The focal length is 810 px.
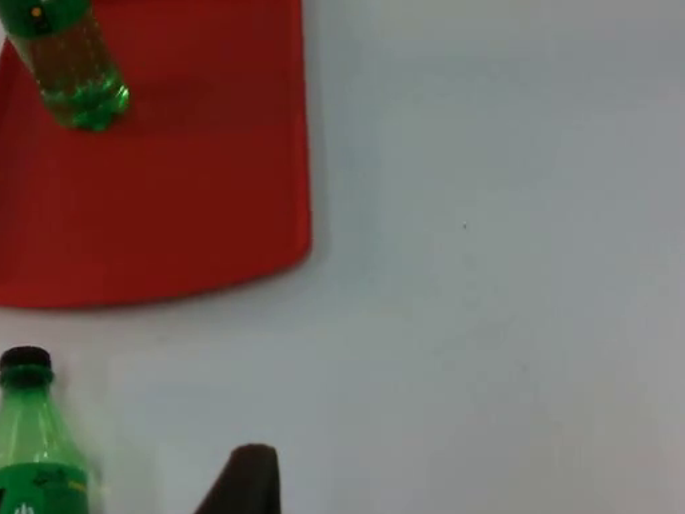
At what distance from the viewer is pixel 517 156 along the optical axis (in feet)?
1.886

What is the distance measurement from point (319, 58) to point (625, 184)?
260 millimetres

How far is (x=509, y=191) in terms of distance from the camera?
21.90 inches

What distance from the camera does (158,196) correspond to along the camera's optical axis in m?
0.583

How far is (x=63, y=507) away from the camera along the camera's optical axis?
404mm

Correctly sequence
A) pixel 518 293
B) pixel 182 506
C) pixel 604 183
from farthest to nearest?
pixel 604 183
pixel 518 293
pixel 182 506

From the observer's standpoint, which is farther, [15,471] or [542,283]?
[542,283]

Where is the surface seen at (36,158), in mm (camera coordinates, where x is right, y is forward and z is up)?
(-233, 619, 75)

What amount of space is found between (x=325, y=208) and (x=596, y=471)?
0.244 meters

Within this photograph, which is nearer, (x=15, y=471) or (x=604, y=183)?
(x=15, y=471)

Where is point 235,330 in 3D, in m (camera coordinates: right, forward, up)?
(-0.067, 0.509, -0.046)

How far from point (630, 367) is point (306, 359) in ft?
0.611

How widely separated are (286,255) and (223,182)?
90 millimetres

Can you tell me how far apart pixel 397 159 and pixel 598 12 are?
0.713 feet

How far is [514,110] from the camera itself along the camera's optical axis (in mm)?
604

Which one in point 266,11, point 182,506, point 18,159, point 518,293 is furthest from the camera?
point 266,11

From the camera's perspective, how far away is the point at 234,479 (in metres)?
0.101

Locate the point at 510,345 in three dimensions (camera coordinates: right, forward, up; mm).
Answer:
(99, 483, -52)

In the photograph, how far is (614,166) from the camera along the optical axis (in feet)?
1.838

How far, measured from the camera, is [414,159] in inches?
22.96

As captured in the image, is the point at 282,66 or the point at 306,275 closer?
the point at 306,275

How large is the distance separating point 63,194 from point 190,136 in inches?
4.03

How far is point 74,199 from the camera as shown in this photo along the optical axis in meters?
0.589
